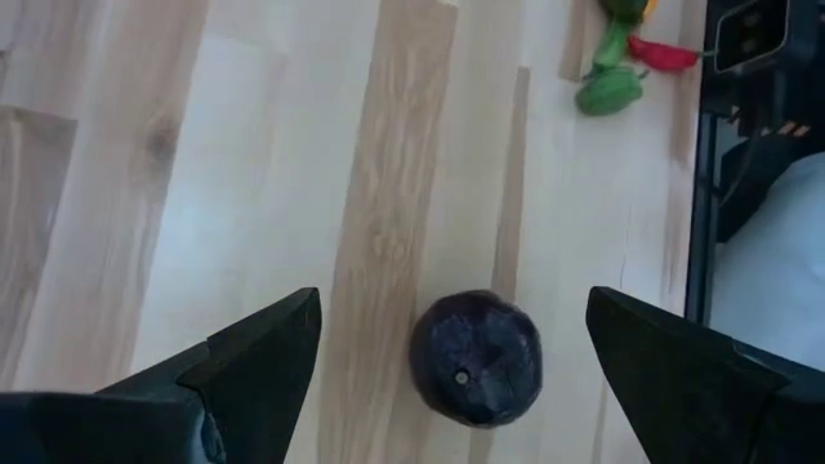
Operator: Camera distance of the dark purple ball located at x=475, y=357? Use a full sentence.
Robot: Along the camera's viewing axis, the dark purple ball located at x=475, y=357 is 18.9 cm out.
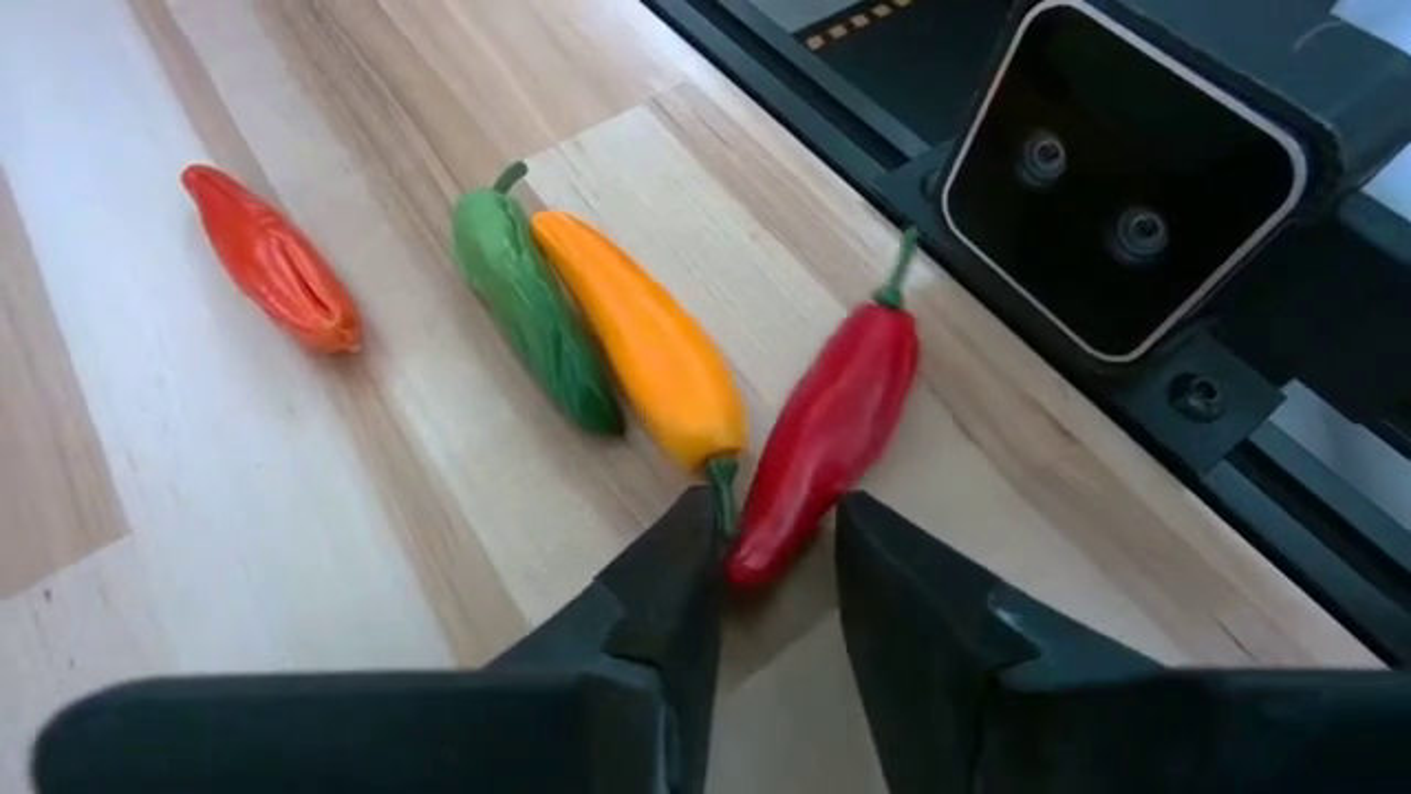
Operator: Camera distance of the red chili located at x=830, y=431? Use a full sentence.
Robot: Along the camera's viewing axis, the red chili located at x=830, y=431 is 11.0 cm out.
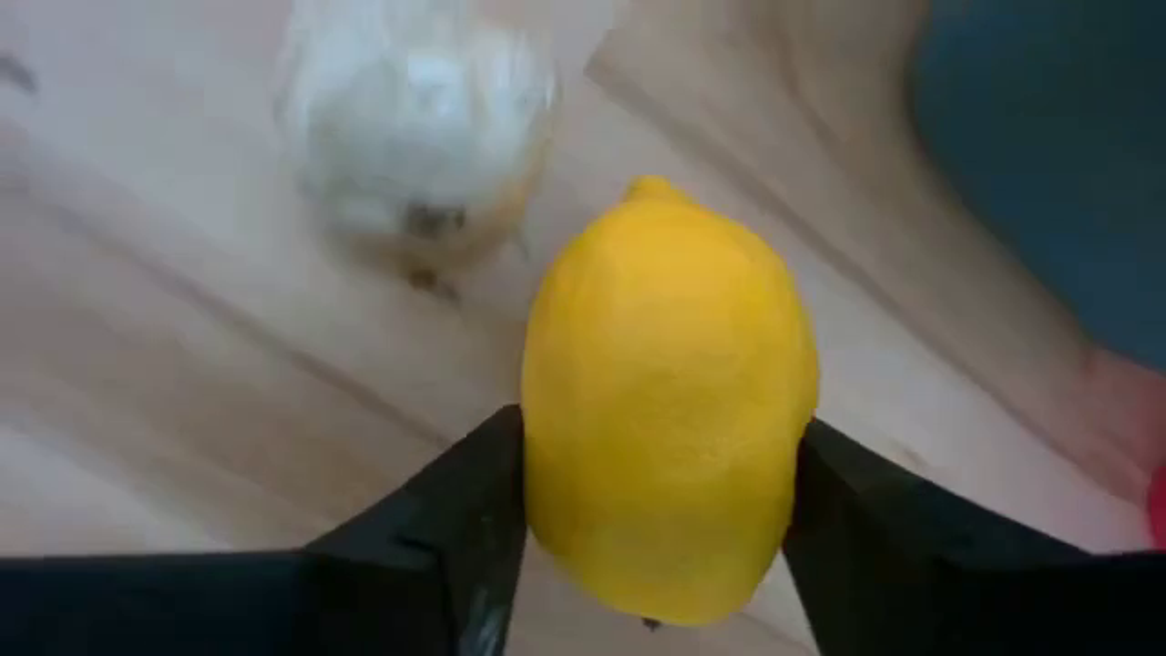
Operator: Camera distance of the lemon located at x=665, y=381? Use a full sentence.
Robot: Along the camera's viewing axis, the lemon located at x=665, y=381 is 8.2 cm out.
